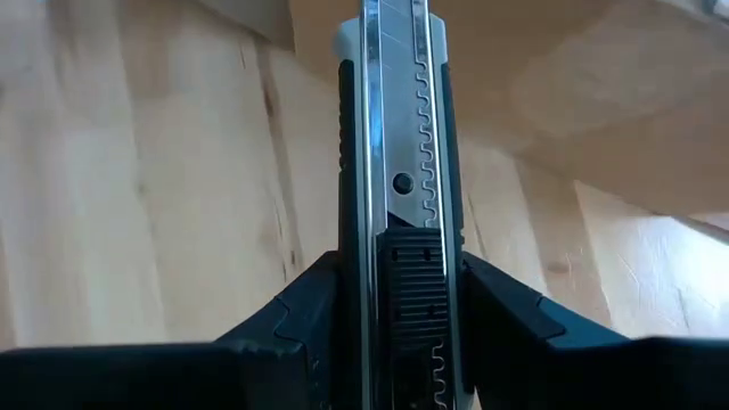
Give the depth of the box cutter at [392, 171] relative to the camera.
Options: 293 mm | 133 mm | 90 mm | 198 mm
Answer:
90 mm
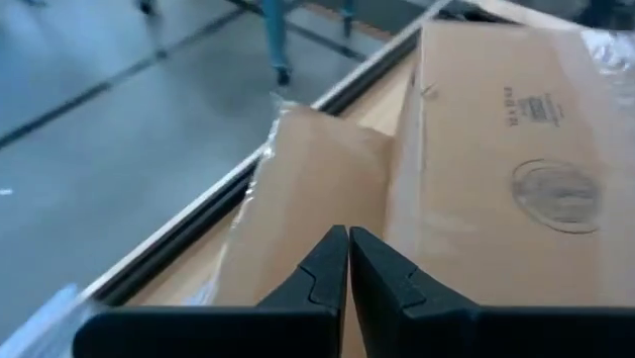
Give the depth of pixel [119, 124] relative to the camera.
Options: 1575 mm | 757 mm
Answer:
1575 mm
